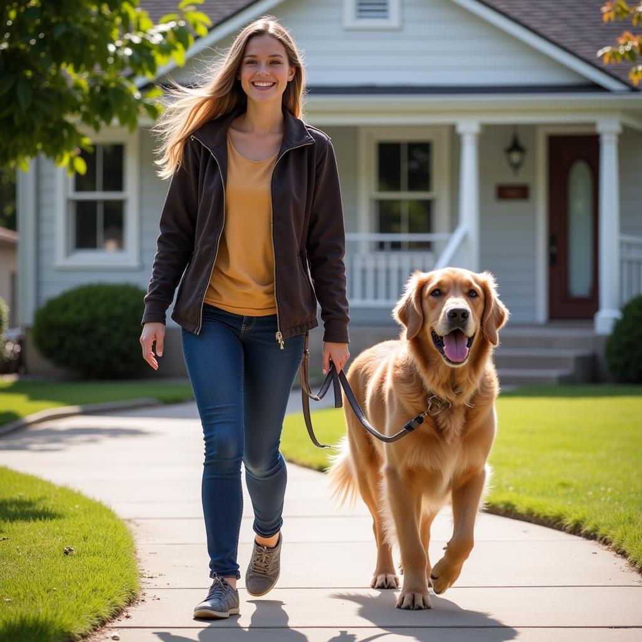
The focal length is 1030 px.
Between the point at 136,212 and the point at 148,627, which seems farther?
the point at 136,212

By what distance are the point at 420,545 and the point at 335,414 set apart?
689cm

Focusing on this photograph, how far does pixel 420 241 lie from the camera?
54.4 feet

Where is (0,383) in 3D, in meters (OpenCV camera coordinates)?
(-4.91, 0.95, 15.78)

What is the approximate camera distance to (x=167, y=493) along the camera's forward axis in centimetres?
685

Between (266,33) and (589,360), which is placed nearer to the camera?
(266,33)

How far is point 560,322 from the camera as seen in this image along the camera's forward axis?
16625 mm

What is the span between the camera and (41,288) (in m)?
17.0

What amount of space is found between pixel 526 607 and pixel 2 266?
35.4 meters

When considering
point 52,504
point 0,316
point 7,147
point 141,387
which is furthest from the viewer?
point 0,316

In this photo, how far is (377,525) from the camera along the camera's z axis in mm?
4676

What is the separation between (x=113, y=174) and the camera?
56.1 ft

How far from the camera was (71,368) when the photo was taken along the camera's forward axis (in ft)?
52.3

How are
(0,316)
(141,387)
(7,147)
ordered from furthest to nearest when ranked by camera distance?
(0,316), (141,387), (7,147)

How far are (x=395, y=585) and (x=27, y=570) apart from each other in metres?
1.59

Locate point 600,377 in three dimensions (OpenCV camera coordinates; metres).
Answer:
(4.06, 0.82, 14.98)

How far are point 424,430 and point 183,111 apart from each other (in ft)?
5.47

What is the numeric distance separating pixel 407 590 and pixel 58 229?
1376 centimetres

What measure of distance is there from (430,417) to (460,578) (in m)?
0.91

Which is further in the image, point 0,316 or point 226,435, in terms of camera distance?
point 0,316

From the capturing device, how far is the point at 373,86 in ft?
53.7

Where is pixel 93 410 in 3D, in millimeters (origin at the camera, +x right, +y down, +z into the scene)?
(-2567, 1016, 11648)

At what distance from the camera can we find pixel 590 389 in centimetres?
1341
